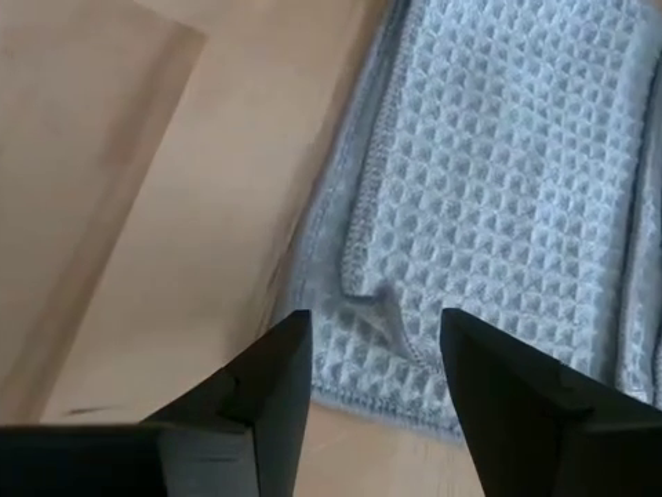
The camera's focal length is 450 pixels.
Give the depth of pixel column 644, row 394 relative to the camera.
Its depth is about 14.6 centimeters.
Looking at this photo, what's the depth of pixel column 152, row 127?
It's 12.3 centimeters away.
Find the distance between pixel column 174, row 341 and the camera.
Approximately 11.4 centimeters.
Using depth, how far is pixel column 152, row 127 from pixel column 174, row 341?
approx 5.8 centimeters
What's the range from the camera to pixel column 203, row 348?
That's 11.6 centimeters.
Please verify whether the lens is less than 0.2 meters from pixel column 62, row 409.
yes
